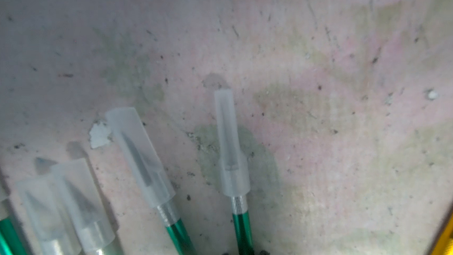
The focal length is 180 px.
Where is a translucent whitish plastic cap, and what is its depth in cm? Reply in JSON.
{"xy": [129, 132], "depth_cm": 7.7}
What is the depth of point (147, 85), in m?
0.072
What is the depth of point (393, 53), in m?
0.069
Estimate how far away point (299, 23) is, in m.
0.067
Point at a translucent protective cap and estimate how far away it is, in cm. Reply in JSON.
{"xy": [235, 177], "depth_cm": 7.9}
